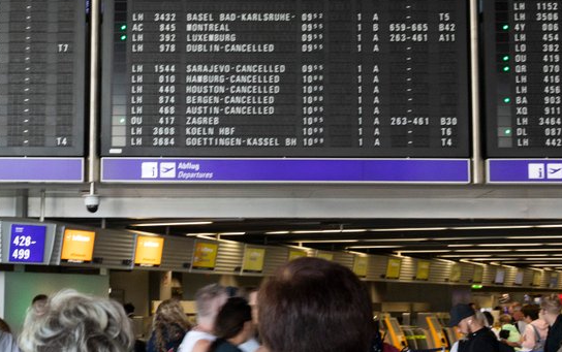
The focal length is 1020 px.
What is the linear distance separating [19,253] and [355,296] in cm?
836

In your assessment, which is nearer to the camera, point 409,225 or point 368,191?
point 368,191

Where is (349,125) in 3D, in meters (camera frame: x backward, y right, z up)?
(-8.17, 0.55, 0.41)

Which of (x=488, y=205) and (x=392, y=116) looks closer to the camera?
(x=392, y=116)

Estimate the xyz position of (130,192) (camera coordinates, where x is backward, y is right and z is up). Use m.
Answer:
(-10.08, -1.49, -0.16)

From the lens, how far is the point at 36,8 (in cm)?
822

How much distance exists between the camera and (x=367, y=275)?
2035cm

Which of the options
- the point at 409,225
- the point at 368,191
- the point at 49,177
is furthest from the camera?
the point at 409,225

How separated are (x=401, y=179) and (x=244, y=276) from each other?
946 cm

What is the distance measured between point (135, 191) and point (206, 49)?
7.62 feet

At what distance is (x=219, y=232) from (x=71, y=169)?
20.1 ft

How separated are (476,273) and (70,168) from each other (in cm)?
2034

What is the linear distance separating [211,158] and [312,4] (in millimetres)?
1484

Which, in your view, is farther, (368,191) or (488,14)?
(368,191)

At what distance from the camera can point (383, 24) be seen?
821 centimetres

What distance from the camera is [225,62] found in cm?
818

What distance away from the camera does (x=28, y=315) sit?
2.30 metres

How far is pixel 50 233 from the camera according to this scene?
10260mm

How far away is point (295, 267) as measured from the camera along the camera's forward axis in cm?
219

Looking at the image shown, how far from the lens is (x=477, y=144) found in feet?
26.9

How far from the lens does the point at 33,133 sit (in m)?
8.18

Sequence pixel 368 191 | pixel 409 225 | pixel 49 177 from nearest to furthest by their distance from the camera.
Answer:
1. pixel 49 177
2. pixel 368 191
3. pixel 409 225

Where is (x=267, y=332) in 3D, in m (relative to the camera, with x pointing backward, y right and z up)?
(-2.11, -0.03, -0.33)
